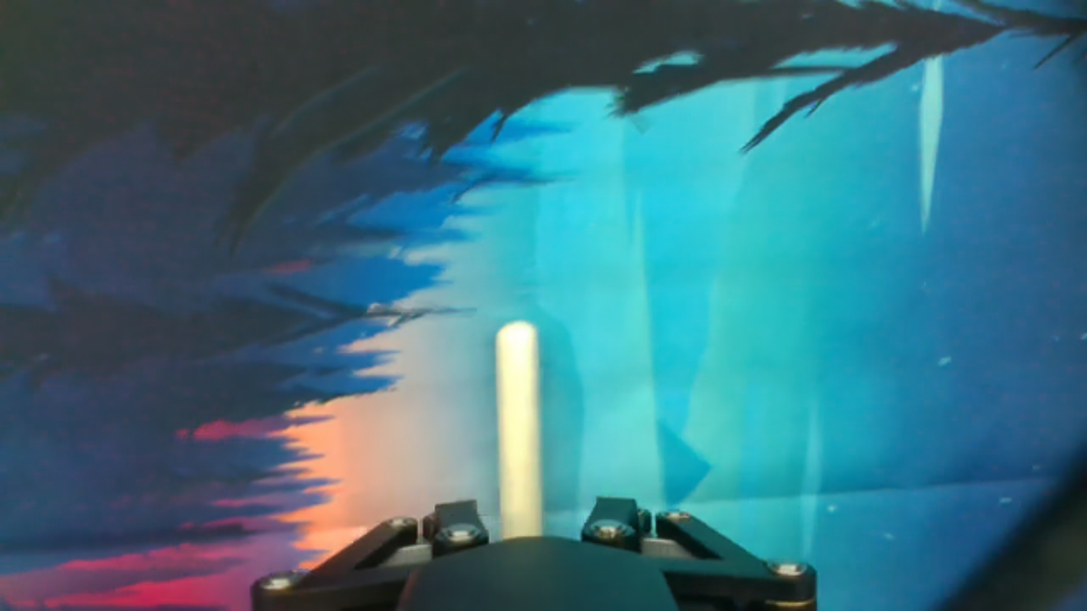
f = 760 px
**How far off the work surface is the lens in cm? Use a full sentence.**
The camera is 29.3 centimetres above the work surface.

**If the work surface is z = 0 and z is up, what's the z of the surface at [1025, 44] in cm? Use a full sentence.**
The surface at [1025, 44] is 0.0 centimetres above the work surface.

